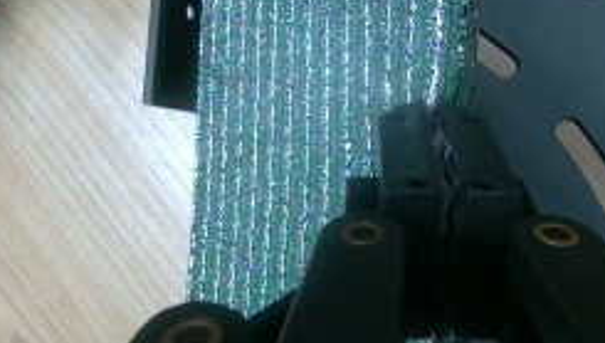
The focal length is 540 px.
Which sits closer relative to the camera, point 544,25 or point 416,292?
point 416,292

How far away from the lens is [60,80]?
217 mm

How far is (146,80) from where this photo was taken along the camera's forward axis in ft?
0.526

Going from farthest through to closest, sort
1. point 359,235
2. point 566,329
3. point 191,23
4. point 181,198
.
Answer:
point 181,198
point 191,23
point 359,235
point 566,329

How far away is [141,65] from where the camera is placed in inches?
8.11

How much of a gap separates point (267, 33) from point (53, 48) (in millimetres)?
113

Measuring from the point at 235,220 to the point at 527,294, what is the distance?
0.351 feet

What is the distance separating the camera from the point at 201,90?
17.1 centimetres

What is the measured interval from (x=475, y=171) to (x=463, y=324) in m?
0.023

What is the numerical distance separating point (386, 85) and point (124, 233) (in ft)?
0.424

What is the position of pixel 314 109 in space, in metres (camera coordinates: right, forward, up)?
(0.003, 0.134, 0.016)

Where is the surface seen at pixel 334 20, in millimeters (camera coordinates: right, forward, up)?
(8, 127, 36)

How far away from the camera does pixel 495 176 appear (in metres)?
0.077

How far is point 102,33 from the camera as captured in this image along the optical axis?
0.695 feet

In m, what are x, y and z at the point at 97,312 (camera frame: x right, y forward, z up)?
(-0.073, 0.212, -0.051)

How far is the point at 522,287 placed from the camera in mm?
66

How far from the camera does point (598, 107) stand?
15.3cm

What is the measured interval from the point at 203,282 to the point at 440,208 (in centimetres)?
11.0

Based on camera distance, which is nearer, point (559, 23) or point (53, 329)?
point (559, 23)

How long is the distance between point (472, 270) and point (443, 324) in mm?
12

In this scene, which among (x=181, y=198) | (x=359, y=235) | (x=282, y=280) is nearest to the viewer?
(x=359, y=235)

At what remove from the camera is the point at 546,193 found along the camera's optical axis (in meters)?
0.158
